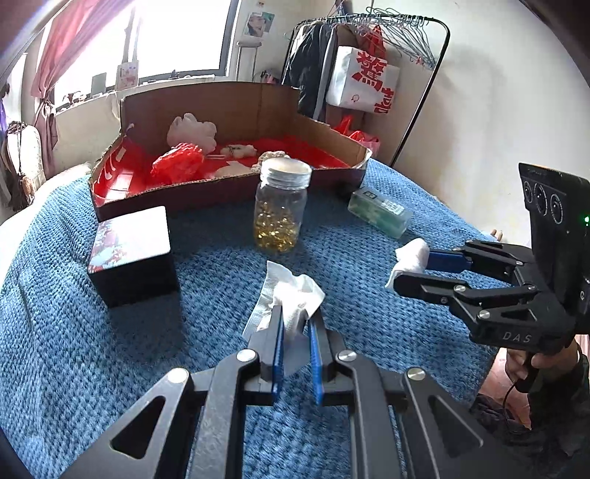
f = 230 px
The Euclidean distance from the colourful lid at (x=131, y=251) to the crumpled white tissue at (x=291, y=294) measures 4.6 inches.
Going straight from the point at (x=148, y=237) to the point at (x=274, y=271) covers 3.9 inches.
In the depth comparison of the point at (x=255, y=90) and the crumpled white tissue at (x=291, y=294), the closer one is the crumpled white tissue at (x=291, y=294).
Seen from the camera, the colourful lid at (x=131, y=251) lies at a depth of 5.1 inches.
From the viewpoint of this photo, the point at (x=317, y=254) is 8.4 inches away.
